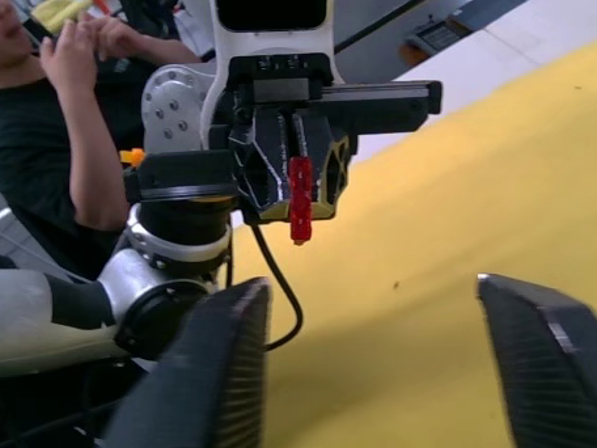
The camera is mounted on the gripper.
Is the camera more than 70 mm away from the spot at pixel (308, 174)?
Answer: yes
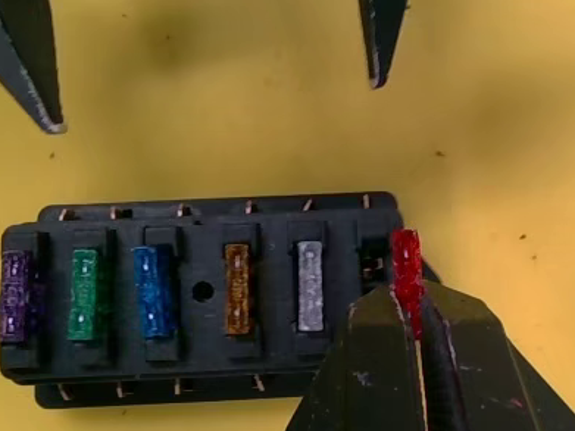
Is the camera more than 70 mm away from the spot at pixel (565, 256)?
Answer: yes
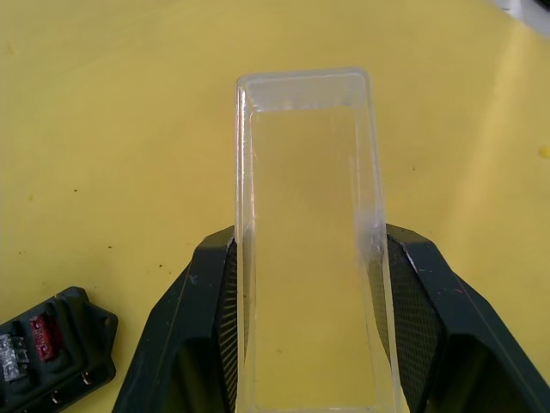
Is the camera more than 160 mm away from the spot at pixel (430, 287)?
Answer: no
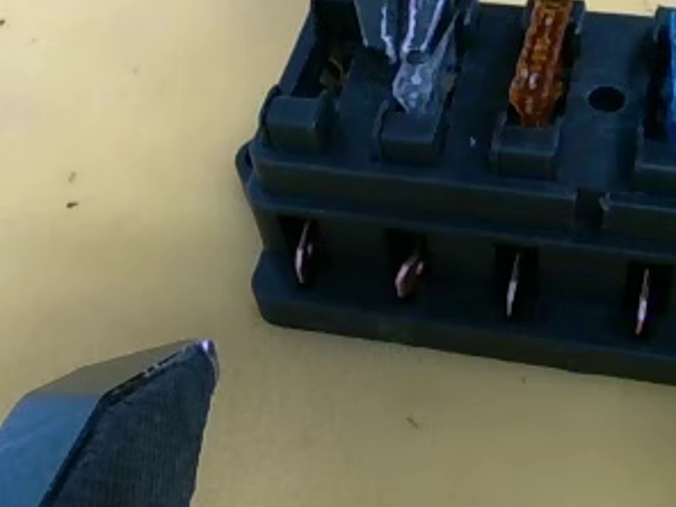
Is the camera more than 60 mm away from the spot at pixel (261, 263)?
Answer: yes
